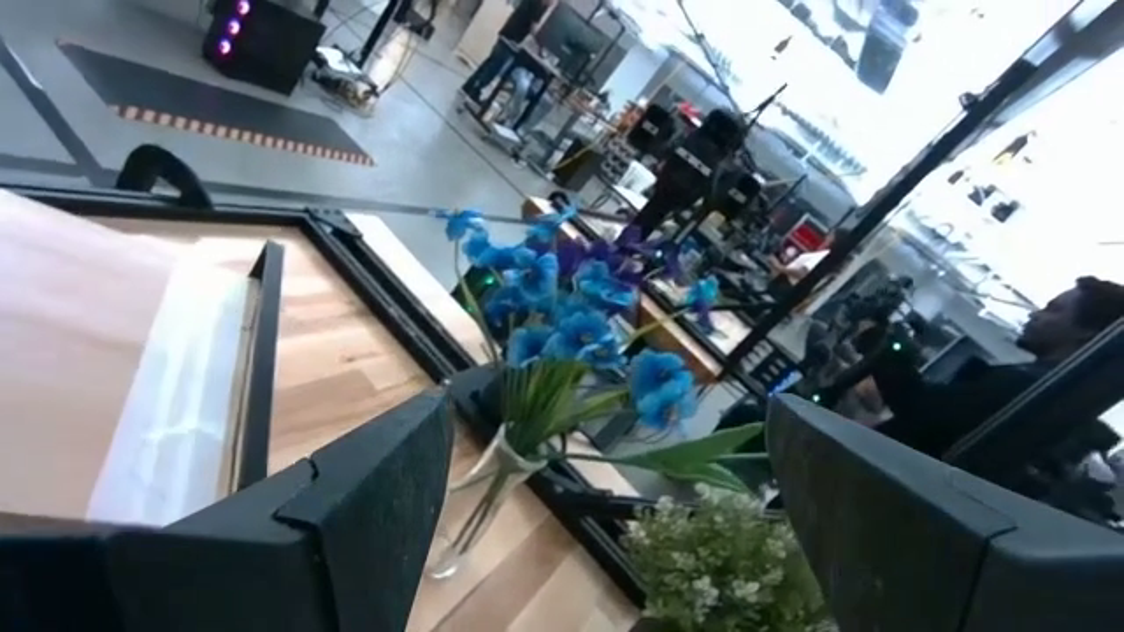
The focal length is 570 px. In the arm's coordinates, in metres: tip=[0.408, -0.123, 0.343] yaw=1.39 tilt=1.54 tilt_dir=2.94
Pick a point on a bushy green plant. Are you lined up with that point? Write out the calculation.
Bushy green plant: pixel (724, 571)
Spot straight below the gripper: below the picture
Error right in the picture ≈ 0.287 m
Error up in the picture ≈ 0.259 m
Picture right, in the arm's axes = (cos(yaw), sin(yaw)) = (cos(1.39), sin(1.39)) = (0.180, 0.984)
Picture up, in the arm's axes = (-sin(yaw), cos(yaw)) = (-0.984, 0.180)
Move = error right × picture right + error up × picture up = 0.287 × (0.180, 0.984) + 0.259 × (-0.984, 0.180) = (-0.203, 0.329) m
Target = tip + move = (0.408, -0.123) + (-0.203, 0.329) = (0.205, 0.206) m
Length of the move = √((-0.203)² + 0.329²) = 0.387 m
Lined up (within 0.02 m)? 0.387 ≥ 0.02, so no
